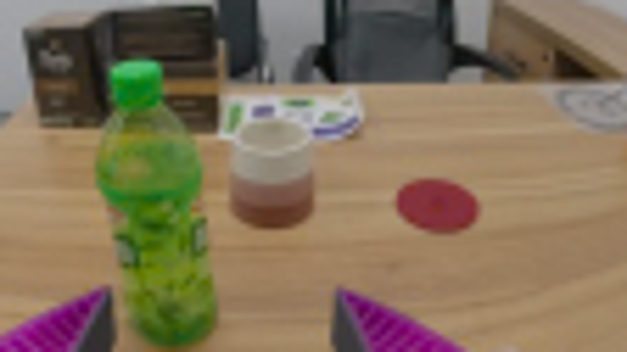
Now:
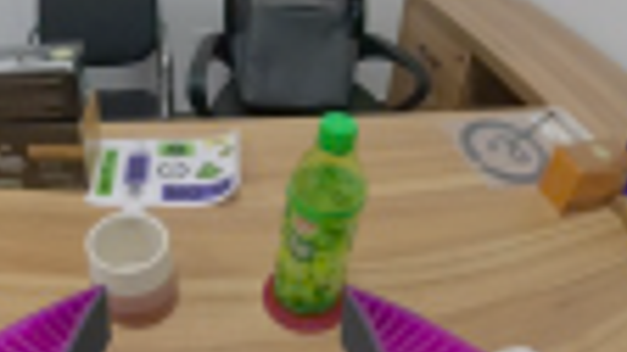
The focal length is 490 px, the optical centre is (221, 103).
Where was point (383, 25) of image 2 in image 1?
[472, 36]
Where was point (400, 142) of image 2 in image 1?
[502, 100]
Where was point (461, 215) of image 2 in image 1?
[565, 150]
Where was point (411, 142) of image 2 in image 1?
[512, 101]
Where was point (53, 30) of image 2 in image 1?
hidden
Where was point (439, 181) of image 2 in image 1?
[542, 127]
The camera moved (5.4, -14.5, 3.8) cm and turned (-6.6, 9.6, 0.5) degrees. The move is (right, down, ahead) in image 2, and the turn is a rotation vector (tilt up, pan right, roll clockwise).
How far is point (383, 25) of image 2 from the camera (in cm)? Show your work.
Same point in image 1: (472, 36)
Lens distortion: too large to triangulate
Estimated depth ~ 189.5 cm
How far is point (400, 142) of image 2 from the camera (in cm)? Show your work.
Same point in image 1: (502, 100)
Lens distortion: too large to triangulate
Estimated depth ~ 68.9 cm
